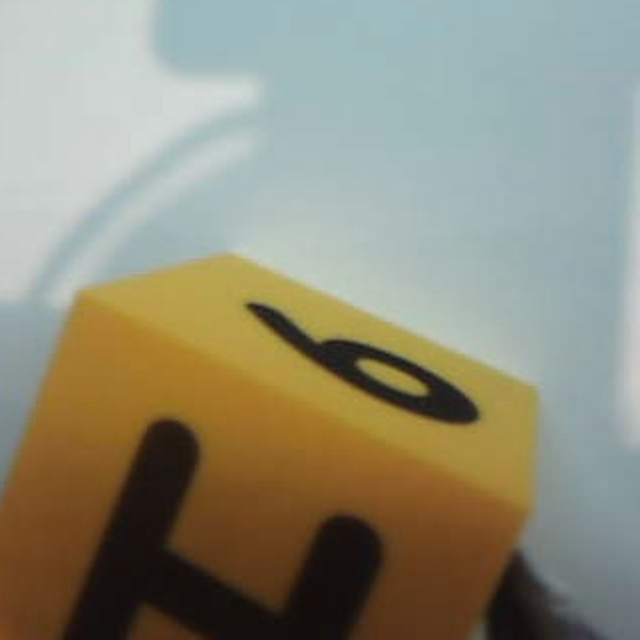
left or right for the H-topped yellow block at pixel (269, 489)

right

